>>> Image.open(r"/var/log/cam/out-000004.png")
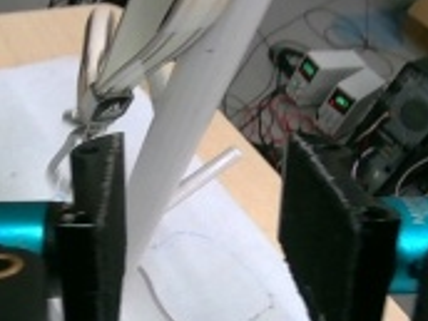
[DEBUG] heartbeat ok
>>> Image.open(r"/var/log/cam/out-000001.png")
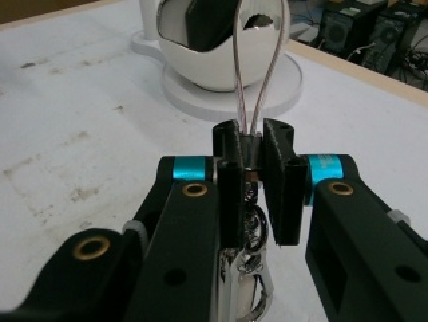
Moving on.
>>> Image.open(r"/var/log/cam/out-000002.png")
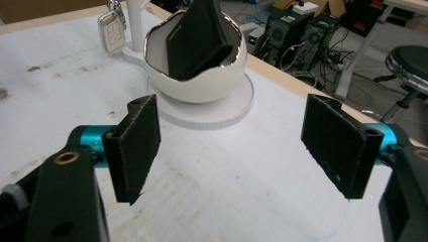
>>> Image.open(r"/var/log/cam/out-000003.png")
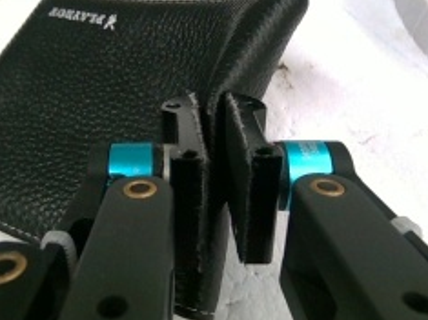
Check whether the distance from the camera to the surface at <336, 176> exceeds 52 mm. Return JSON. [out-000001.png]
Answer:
{"result": true}
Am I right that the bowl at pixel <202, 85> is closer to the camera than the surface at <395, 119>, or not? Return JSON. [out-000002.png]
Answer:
{"result": true}
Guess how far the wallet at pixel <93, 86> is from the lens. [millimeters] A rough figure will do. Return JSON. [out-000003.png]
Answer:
{"result_mm": 126}
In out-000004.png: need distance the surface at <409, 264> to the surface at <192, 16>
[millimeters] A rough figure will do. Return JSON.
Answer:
{"result_mm": 102}
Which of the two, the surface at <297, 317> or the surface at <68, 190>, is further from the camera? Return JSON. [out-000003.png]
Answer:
{"result": "surface at <68, 190>"}
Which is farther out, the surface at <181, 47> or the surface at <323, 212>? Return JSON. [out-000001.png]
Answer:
{"result": "surface at <181, 47>"}
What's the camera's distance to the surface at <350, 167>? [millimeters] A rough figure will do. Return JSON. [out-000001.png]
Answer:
{"result_mm": 86}
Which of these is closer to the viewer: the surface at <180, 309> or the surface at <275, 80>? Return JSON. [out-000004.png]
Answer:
{"result": "surface at <180, 309>"}
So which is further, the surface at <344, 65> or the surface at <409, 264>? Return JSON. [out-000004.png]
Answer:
{"result": "surface at <344, 65>"}
